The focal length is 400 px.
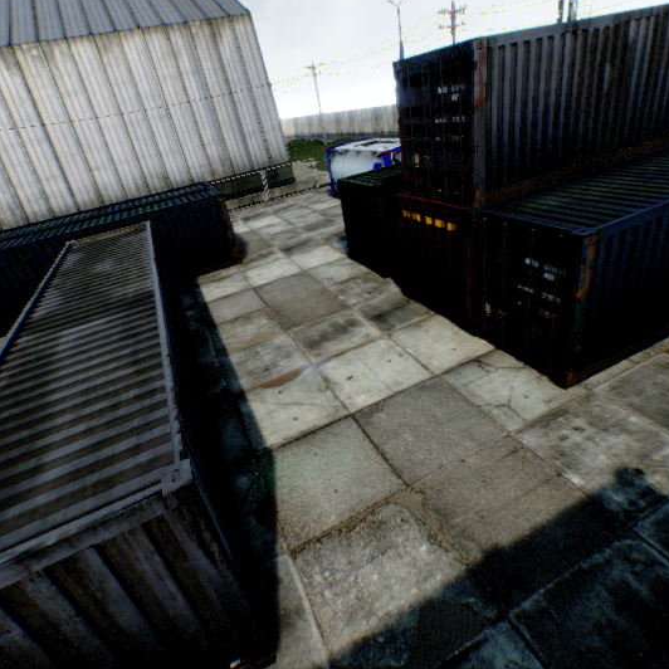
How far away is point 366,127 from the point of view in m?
49.5

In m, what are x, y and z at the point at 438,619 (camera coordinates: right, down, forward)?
(1.20, 3.30, 4.98)

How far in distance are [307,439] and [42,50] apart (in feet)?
93.9

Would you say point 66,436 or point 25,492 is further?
point 66,436

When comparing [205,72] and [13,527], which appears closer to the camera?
[13,527]

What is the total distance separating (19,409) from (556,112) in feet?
35.0

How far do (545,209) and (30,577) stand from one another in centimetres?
901

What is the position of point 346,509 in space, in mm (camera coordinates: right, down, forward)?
(172, 2657, 6354)

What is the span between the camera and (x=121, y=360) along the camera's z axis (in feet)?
18.0

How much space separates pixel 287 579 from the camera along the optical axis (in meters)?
5.62

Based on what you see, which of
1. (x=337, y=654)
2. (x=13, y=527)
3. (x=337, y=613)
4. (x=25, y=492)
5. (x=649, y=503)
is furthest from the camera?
(x=649, y=503)

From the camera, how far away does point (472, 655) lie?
4.65 meters

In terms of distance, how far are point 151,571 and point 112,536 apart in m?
0.57

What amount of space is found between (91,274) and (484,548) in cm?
955

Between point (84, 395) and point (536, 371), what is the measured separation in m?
7.88

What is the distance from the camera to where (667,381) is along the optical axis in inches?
296

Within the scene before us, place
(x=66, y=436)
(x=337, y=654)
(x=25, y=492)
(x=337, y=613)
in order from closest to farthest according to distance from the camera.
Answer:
1. (x=25, y=492)
2. (x=66, y=436)
3. (x=337, y=654)
4. (x=337, y=613)

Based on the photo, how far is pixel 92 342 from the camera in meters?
6.15

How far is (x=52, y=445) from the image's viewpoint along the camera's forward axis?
4.20 meters

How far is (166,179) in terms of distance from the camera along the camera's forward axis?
25845 mm

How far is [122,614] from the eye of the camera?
3.63 m

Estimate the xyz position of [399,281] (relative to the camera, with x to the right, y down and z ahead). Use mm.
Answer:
(2068, -1752, 12930)

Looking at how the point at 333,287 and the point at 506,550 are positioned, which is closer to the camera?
the point at 506,550
